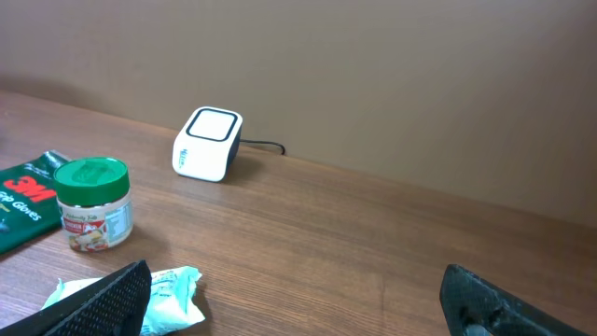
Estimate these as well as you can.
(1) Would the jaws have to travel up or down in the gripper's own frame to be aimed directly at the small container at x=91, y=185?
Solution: It's down.
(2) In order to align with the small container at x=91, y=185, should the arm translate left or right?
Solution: Easy: left.
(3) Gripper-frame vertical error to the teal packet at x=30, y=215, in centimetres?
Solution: It's 11.6 cm down.
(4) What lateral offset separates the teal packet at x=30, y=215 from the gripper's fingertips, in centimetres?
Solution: Approximately 29.7 cm to the left.
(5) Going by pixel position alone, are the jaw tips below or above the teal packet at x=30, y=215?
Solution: In the photo, the jaw tips are below the teal packet at x=30, y=215.
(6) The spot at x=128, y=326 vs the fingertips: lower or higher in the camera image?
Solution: The spot at x=128, y=326 is lower in the camera image.
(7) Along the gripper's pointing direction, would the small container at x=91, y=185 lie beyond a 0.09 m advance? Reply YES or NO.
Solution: YES
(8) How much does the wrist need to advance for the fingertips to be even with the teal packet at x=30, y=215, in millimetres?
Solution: Estimated 207 mm.
